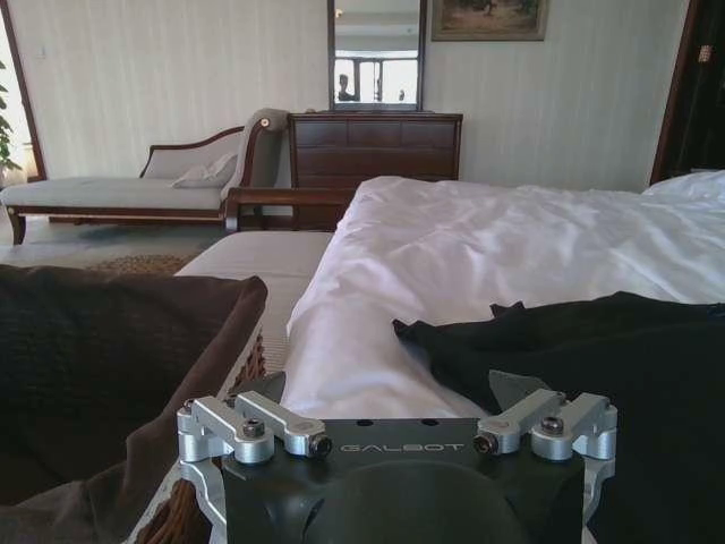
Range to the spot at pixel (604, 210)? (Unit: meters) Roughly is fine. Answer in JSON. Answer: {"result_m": 1.08}
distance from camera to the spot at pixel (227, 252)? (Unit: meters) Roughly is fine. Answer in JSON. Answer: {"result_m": 1.32}
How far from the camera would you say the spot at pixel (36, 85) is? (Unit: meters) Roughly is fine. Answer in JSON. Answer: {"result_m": 3.35}
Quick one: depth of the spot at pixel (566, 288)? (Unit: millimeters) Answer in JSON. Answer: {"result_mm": 597}
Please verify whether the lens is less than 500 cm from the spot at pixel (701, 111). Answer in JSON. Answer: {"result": true}
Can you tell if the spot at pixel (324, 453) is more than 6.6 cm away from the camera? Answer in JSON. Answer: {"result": true}
